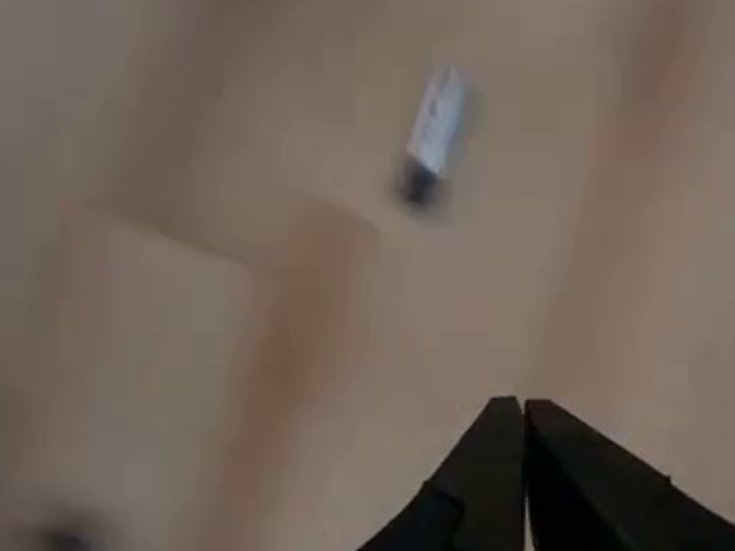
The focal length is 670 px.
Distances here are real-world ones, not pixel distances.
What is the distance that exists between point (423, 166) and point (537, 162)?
0.039 meters

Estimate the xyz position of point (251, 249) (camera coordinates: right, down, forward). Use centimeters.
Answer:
(-3.2, -0.7, 19.9)

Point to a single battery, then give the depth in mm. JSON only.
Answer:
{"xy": [439, 133], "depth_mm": 209}

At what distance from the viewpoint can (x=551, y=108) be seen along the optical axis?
21.6 centimetres

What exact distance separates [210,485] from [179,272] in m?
0.061

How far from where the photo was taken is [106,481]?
192 mm

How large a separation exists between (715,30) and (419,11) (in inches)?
4.31

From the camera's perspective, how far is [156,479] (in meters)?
0.194

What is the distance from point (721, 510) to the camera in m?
0.232

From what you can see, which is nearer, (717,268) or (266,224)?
(266,224)

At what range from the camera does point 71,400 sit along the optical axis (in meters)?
0.190

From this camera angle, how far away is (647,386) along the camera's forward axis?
0.736 ft

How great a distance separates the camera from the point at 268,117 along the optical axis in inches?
7.85

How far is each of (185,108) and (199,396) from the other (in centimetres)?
8.0

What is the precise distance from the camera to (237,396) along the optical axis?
0.650 ft

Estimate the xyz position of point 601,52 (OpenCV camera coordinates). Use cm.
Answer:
(7.8, -7.5, 21.9)
